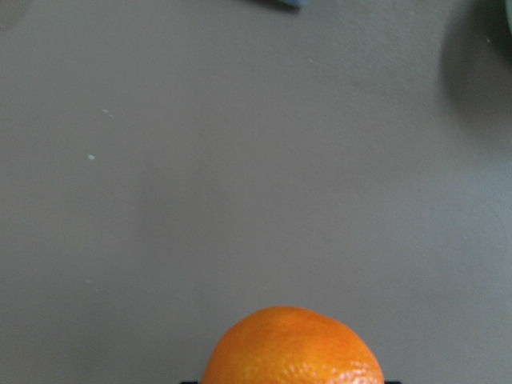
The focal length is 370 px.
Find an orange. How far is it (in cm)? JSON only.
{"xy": [282, 344], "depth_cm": 13.0}
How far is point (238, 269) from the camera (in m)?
0.211
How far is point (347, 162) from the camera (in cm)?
21.3
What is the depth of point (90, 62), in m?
0.224
